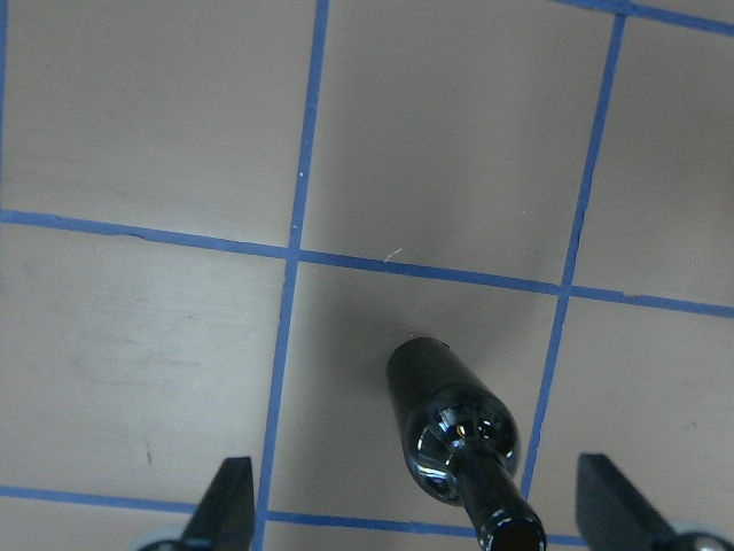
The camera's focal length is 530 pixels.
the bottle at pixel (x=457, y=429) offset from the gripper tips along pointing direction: 0.143 m
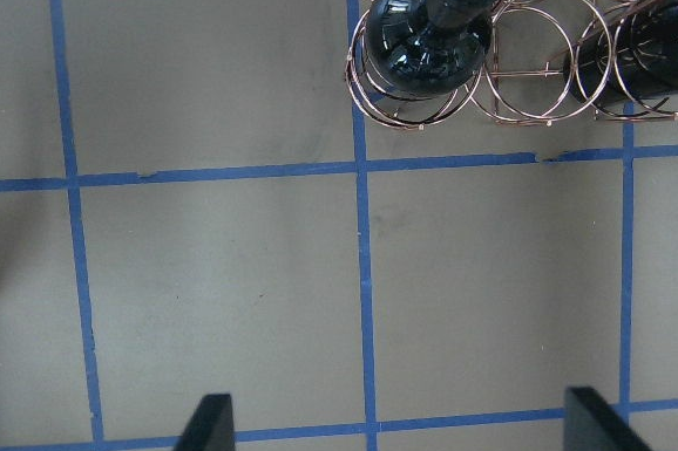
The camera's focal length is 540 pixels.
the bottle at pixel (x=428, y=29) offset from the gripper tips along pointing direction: 0.125 m
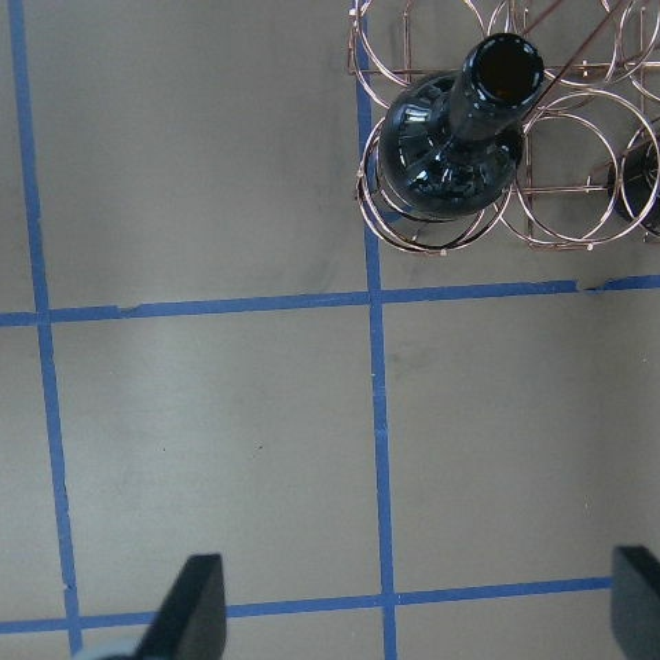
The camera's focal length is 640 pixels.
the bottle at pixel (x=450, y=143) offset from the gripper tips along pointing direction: 0.132 m
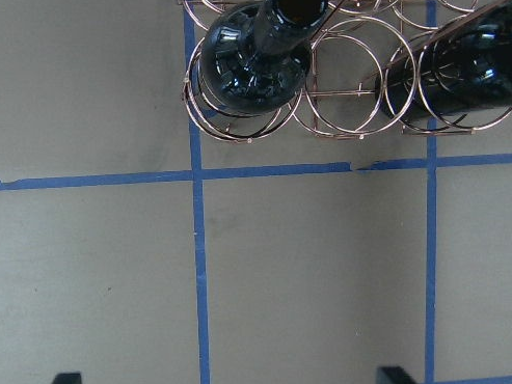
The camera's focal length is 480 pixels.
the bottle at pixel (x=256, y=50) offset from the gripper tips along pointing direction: 0.124 m
